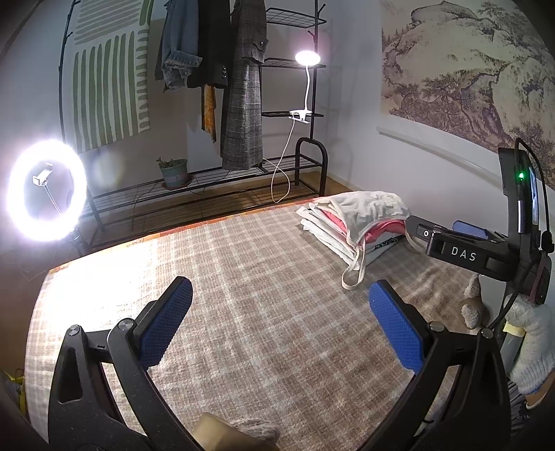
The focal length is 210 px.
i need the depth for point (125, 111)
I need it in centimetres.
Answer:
It's about 71 cm away.
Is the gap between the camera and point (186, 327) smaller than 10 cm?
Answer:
No.
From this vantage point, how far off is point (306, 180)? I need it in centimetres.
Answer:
The depth is 164 cm.
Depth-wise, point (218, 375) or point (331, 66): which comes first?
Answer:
Point (218, 375), it seems.
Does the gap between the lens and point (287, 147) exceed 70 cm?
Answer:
Yes.
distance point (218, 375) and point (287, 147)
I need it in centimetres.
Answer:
~166 cm
